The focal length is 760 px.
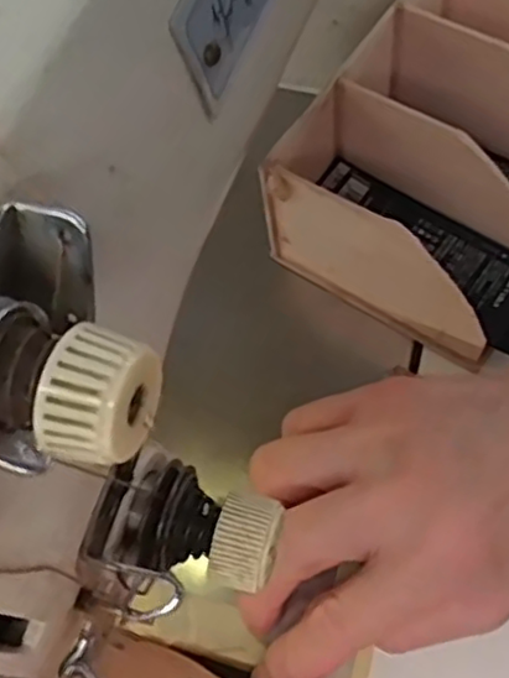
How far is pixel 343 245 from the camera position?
28.3cm

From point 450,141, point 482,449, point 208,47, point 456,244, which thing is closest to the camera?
point 208,47

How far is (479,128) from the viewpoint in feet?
1.070

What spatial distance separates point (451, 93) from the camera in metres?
0.318

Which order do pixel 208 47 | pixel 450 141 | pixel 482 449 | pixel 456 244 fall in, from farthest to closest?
1. pixel 456 244
2. pixel 450 141
3. pixel 482 449
4. pixel 208 47

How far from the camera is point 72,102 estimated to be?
4.09 inches

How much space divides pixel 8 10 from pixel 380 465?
17.3 cm

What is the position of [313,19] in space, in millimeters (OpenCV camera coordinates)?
(26, -141, 327)

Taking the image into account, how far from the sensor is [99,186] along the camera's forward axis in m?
0.113

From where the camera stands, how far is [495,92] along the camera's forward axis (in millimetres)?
303

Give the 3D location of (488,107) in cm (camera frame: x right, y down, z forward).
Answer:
(10.0, -9.9, 31.3)

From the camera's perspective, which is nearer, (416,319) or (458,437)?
(458,437)

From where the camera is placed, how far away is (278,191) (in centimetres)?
27.3

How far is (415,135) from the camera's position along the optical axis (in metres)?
0.281

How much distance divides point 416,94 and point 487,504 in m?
0.192

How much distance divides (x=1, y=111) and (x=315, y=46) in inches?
10.79

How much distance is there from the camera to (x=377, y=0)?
1.031 ft

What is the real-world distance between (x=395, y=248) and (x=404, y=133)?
0.171 feet

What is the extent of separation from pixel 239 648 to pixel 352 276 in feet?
0.470

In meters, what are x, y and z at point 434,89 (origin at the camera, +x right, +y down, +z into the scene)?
(0.079, -0.109, 0.323)

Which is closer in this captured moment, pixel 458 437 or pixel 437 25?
pixel 458 437

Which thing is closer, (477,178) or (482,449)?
(482,449)
